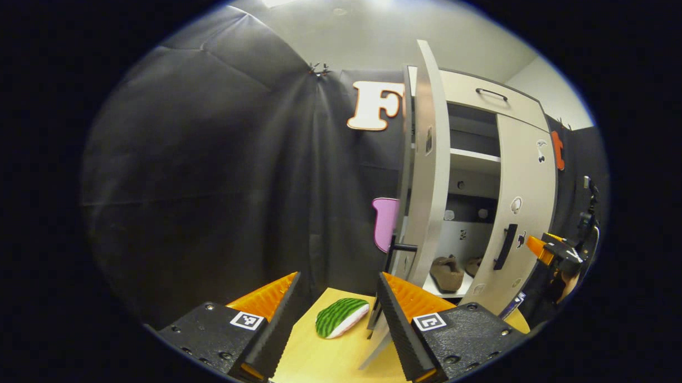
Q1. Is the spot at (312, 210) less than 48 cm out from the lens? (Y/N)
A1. N.

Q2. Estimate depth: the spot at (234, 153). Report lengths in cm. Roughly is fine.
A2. That's 40 cm.

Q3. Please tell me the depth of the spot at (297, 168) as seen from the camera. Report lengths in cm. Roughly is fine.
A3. Approximately 71 cm.

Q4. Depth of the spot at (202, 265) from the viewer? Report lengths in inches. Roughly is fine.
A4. It's about 11 in away.

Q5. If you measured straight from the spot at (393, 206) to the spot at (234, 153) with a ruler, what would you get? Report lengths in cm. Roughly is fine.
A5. The distance is about 68 cm.

